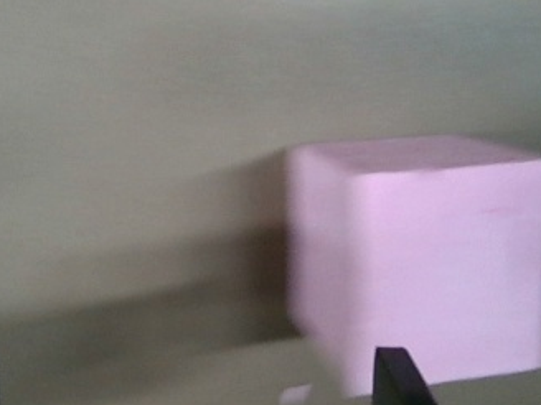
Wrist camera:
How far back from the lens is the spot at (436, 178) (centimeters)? The spot at (436, 178) sits about 17.0 centimeters away.
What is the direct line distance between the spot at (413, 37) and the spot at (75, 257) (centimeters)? About 14.0 centimeters apart.
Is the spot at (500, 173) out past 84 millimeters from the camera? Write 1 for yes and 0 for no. 1
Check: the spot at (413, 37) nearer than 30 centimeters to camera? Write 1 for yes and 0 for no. 1
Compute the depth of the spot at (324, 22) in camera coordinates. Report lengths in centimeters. 21.6 centimeters, roughly.
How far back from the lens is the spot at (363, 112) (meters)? It's 0.227 meters away.
